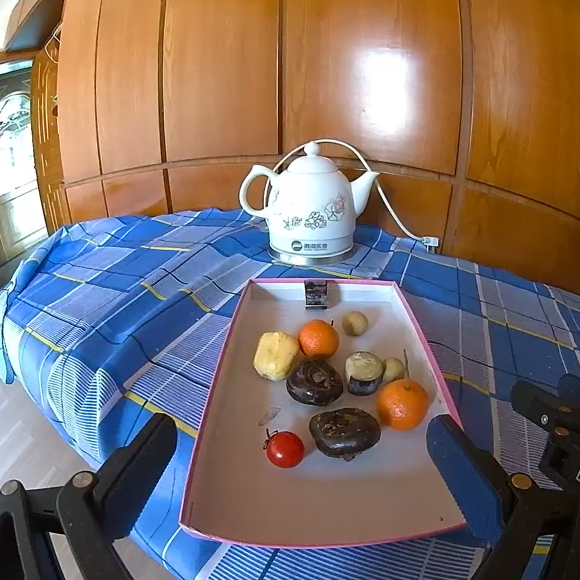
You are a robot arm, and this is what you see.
what is distance between the small red tomato located at (285, 448) and the white ceramic electric kettle located at (310, 206)
Report lengths in inches. A rough figure will do. roughly 14 inches
Need to know the nearer one: the white ceramic electric kettle or the small red tomato. the small red tomato
Tell me how wide the small red tomato is. Report lengths in inches. A rough figure will do. roughly 1 inch
